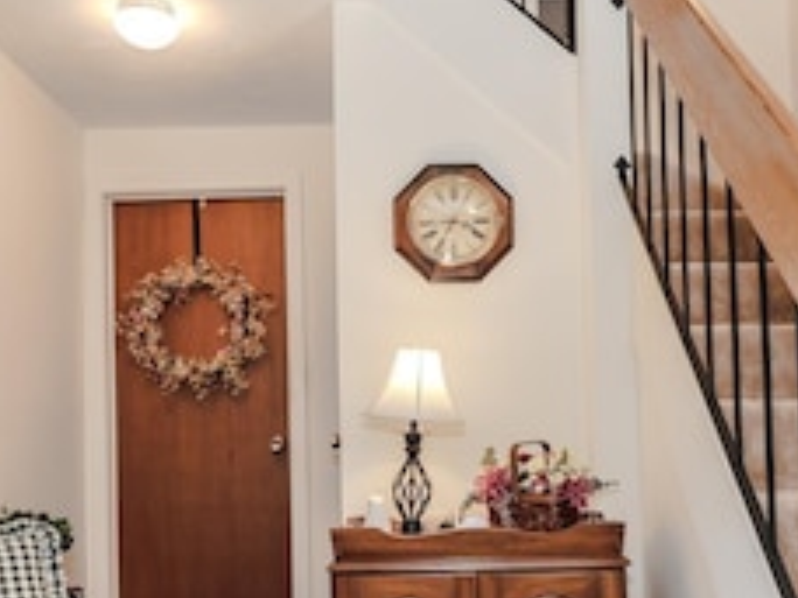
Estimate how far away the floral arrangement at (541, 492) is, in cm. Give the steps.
Edge pixels: (477, 473), (614, 488)
Physical span ≈ 35.9 cm
Span in pixels = √((614 − 477)² + (488 − 473)²) = 138 px
Focal length ≈ 1010 px
Distance = focal length × physical span / span in pixels = 1010 × 35.9 / 138 = 262.7 cm
